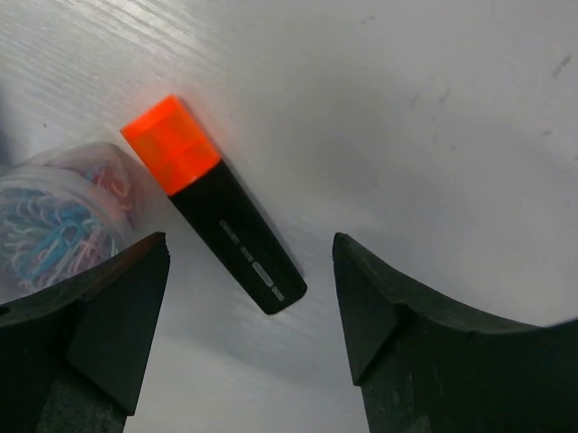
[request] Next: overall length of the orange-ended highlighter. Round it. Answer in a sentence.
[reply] End to end, the orange-ended highlighter spans about 0.10 m.
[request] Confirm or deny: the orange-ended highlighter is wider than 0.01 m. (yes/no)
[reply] Yes.
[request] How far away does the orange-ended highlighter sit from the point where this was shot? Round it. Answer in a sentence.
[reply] Seen from the camera, the orange-ended highlighter lies at a depth of 0.16 m.
